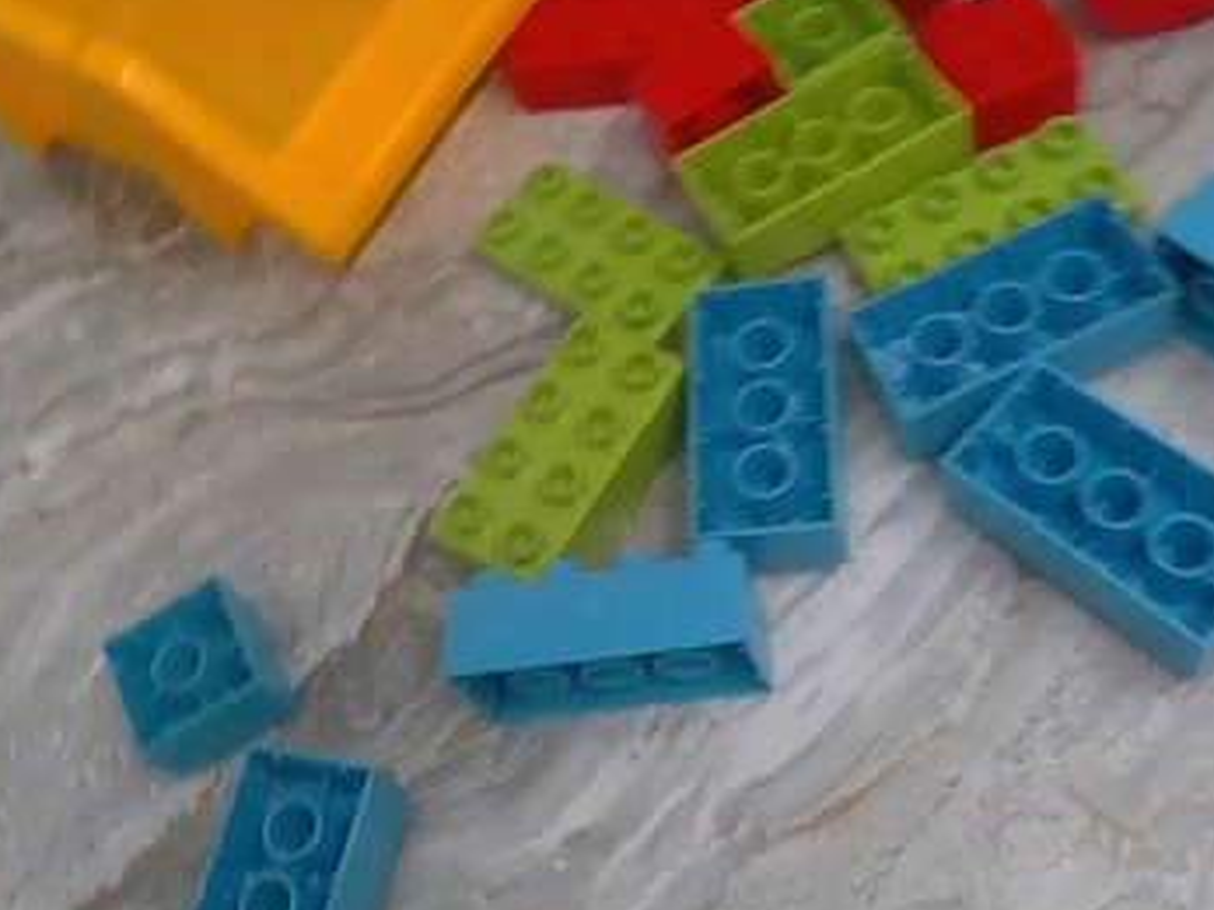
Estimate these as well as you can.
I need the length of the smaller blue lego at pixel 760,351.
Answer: 2.7 inches.
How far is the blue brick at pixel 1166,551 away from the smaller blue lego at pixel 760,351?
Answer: 3.9 inches.
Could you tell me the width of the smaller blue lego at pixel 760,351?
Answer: 1.3 inches.
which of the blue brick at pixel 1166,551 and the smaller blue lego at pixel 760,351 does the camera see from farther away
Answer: The smaller blue lego.
